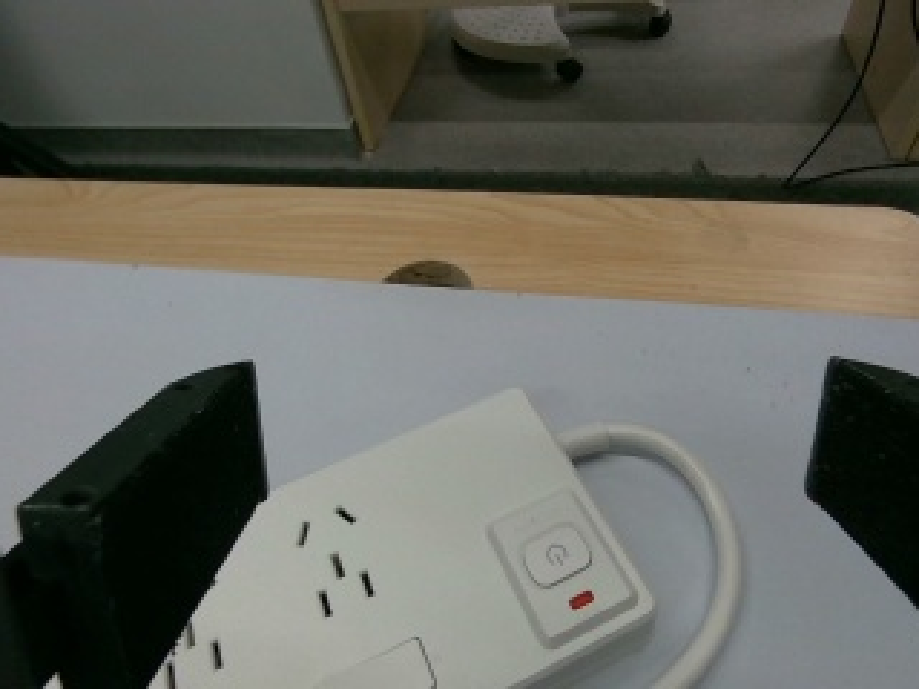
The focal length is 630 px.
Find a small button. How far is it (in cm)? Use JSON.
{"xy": [555, 552], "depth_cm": 17.6}
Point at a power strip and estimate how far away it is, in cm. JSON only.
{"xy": [429, 569], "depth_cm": 17.8}
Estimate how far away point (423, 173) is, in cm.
141.7
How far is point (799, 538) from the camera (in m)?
0.197
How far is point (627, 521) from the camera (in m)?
0.207
